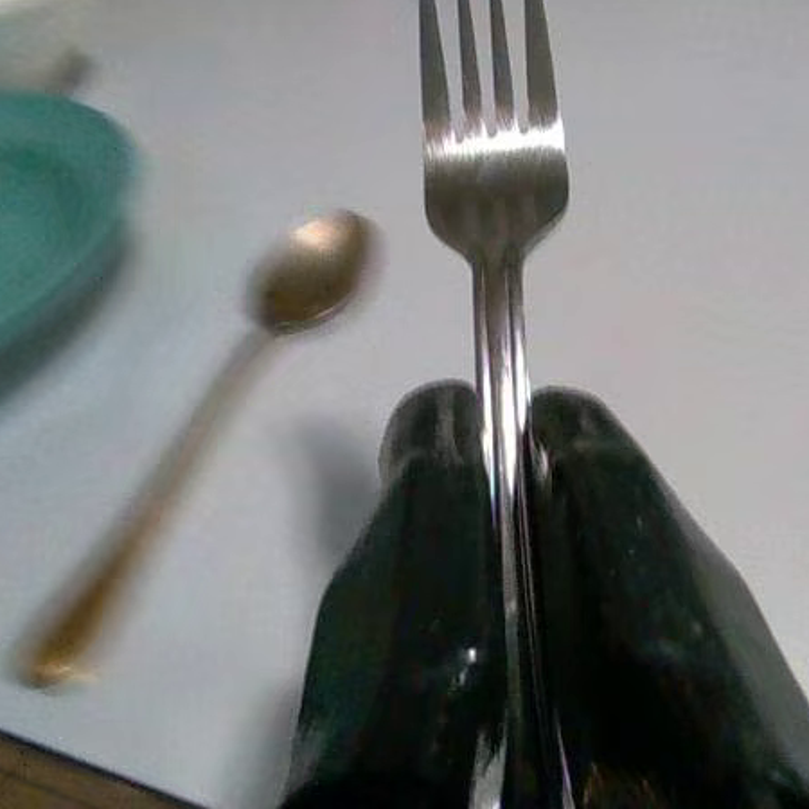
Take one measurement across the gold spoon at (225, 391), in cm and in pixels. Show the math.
Real span ≈ 16.4 cm
Opposite edges: (22, 675), (353, 214)
Span in pixels = √((353 − 22)² + (675 − 214)²) = 568 px
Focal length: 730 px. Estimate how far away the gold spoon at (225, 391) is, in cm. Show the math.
Depth = focal length × real span / span in pixels = 730 × 16.4 / 568 = 21.1 cm
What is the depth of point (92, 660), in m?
0.151
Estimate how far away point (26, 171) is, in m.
0.261
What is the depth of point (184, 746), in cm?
13.9
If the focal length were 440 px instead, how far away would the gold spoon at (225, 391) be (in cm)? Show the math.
Depth = focal length × real span / span in pixels = 440 × 16.4 / 568 = 12.7 cm
